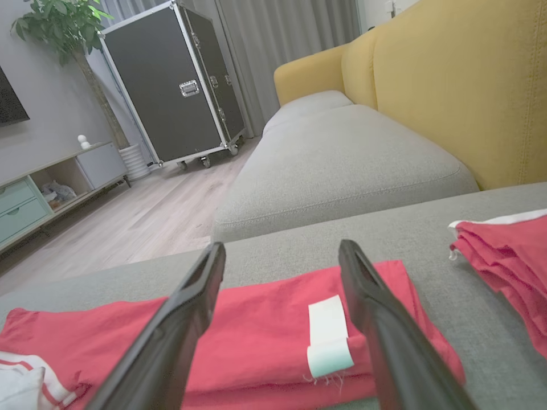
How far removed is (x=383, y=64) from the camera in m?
1.19

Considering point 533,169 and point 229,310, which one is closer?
point 229,310

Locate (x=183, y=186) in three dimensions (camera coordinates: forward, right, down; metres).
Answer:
(2.378, -0.749, -0.152)

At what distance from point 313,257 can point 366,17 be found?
10.119ft

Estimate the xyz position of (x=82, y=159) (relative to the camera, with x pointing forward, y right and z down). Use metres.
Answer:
(2.463, -1.649, -0.396)

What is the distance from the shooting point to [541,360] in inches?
5.98

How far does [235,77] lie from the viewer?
134.18 inches

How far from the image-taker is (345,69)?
7.350 ft

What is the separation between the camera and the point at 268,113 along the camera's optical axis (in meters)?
3.54

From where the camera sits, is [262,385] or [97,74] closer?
[262,385]

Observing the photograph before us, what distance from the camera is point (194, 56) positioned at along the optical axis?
2.36m

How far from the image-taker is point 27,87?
2469 mm

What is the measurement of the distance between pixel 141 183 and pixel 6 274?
1503 millimetres

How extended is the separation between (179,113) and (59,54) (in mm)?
1433

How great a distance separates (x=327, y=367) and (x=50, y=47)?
3812 mm

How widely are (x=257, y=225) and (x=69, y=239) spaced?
1.99m

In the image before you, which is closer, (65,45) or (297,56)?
(65,45)

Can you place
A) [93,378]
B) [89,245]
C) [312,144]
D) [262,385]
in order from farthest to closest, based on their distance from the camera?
1. [89,245]
2. [312,144]
3. [93,378]
4. [262,385]

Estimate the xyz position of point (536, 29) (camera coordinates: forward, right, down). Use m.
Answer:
(0.382, 0.366, -0.245)

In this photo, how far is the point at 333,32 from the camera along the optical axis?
3148 mm

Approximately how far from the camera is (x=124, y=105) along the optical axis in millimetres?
3573

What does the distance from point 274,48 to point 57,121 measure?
2.33 m

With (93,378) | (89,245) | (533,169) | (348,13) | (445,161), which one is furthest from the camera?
(348,13)
